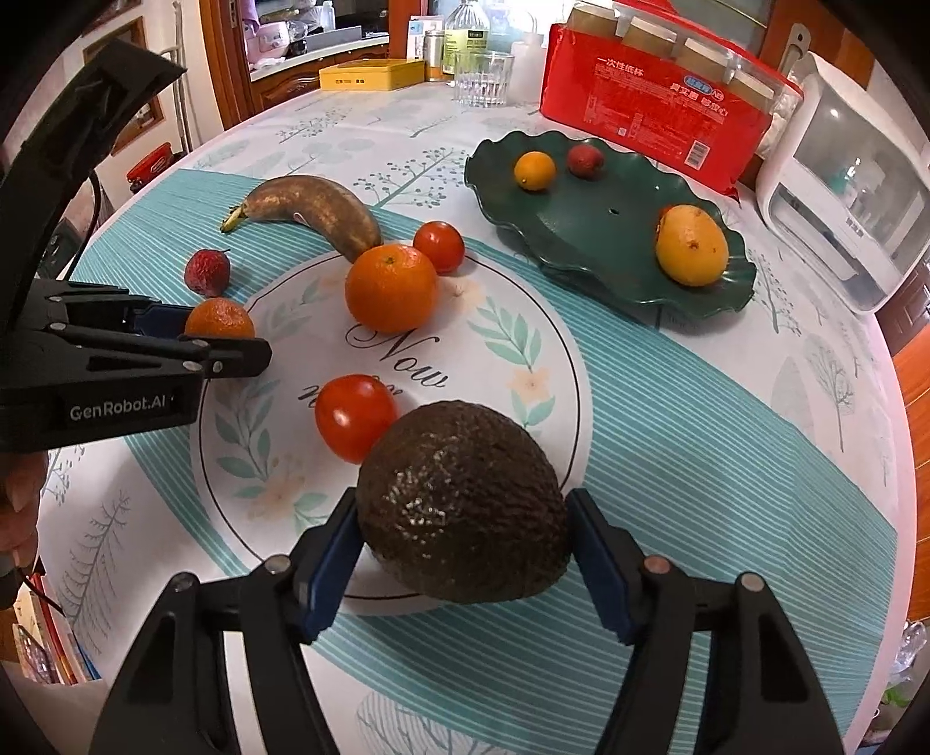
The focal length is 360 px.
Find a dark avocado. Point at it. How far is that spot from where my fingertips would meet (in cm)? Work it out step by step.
Where the fingertips would meet: pixel (469, 497), depth ≈ 12.9 cm
Dark avocado: pixel (463, 512), depth ≈ 8.8 cm
Ahead = object depth − fingertip depth = 8.8 − 12.9 = -4.1 cm
Right of the fingertips ≈ -0.2 cm
Down from the fingertips ≈ -0.8 cm
Distance = √(ahead² + right² + down²) = √((-4.1)² + (-0.2)² + (-0.8)²) = 4.2 cm
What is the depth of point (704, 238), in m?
0.17
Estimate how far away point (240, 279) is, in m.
0.19
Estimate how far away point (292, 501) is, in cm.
13.3
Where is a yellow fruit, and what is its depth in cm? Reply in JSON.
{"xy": [692, 252], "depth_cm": 17.0}
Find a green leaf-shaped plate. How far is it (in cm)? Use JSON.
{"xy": [589, 234], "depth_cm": 21.8}
